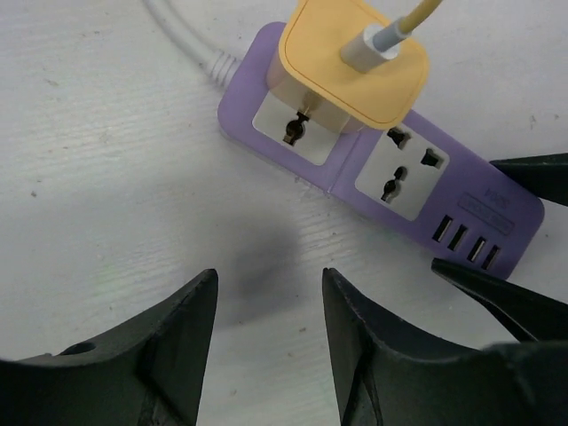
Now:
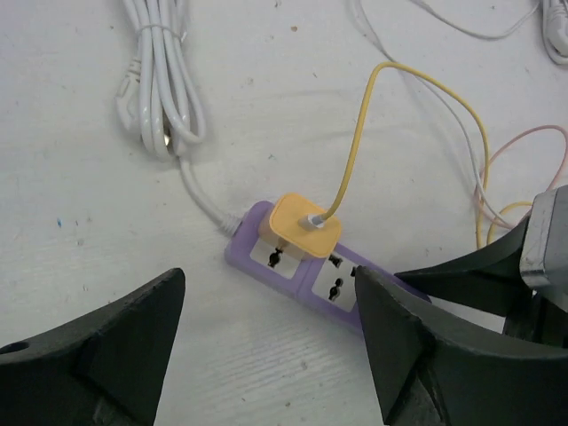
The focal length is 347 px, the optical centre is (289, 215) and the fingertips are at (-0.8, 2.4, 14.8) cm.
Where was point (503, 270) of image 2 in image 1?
out of view
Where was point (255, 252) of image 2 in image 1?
[262, 118]
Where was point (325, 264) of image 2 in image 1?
[380, 143]
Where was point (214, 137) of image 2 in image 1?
out of view
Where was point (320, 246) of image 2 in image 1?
[381, 106]
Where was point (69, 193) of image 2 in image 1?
out of view
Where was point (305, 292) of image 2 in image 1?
[344, 187]
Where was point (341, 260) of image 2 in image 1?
[408, 136]
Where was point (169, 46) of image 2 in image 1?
out of view
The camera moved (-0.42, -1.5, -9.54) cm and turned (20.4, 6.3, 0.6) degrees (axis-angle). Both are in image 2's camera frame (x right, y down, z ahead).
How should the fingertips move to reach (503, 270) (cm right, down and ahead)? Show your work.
Same point in image 1: out of view, so can't triangulate
Estimated depth ≈ 20.3 cm
Right of the camera ≈ 12.7 cm
Down from the camera ≈ 3.2 cm
Offset = (right, down, depth) − fingertips = (12.7, 3.2, 20.3) − (-0.8, 2.4, 14.8) = (13.5, 0.8, 5.5) cm
Is that point where the fingertips would close? no
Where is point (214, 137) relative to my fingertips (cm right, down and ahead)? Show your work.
Same point in image 1: out of view, so can't triangulate
Estimated depth ≈ 27.1 cm
Right of the camera = (x − centre x) × depth / focal length = (214 − 289) × 27.1 / 347 = -5.9 cm
Down from the camera = (y − centre y) × depth / focal length = (137 − 215) × 27.1 / 347 = -6.1 cm
Offset = (right, down, depth) − fingertips = (-5.9, -6.1, 27.1) − (-0.8, 2.4, 14.8) = (-5.1, -8.5, 12.3) cm
Is that point where the fingertips would close? no
